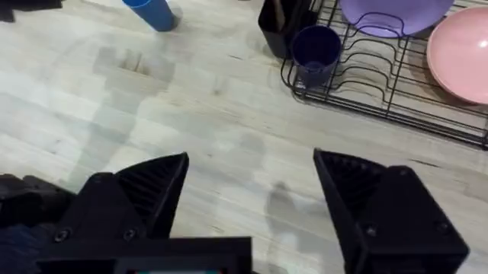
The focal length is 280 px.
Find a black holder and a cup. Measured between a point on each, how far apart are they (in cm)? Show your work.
Black holder: pixel (424, 109), depth: about 50.0 cm
Cup: pixel (316, 45), depth: about 48.1 cm
Offset across the image: about 22.7 cm
Depth offset = 50.0 - 48.1 = 1.9 cm
Total distance = sqrt(offset across the image^2 + depth offset^2) = sqrt(22.7^2 + 1.9^2) = 22.8 cm
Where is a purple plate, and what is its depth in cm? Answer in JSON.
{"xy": [419, 12], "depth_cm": 48.4}
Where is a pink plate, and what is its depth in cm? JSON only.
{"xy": [458, 41], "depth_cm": 48.7}
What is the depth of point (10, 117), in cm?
65.7
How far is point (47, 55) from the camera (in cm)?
67.3
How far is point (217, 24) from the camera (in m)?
0.609
